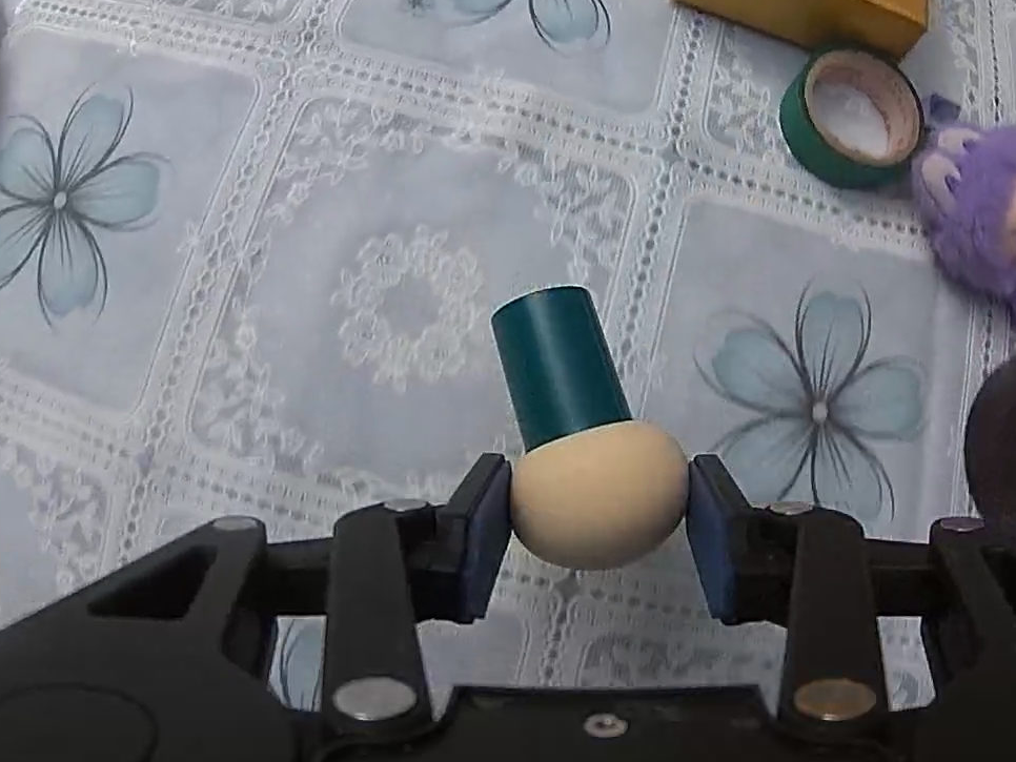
Prompt: Is the width of the teal handle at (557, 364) larger than 1.7 in?
Response: No.

Prompt: Quick one: in the image, is the purple plush down or up from the teal handle?
Response: Up.

Prompt: Camera-relative depth: does the teal handle move closer or farther to get to the purple plush?
Response: Farther.

Prompt: Which way must the purple plush move to reach the teal handle, left or right?
Response: Left.

Prompt: Relative to where the teal handle is, is the tape roll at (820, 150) farther from the lens or closer to it?
Response: Farther.

Prompt: To get to the purple plush, must the tape roll move right or left in the picture?
Response: Right.

Prompt: Down or up: in the picture, where is the teal handle compared with the tape roll?
Response: Down.

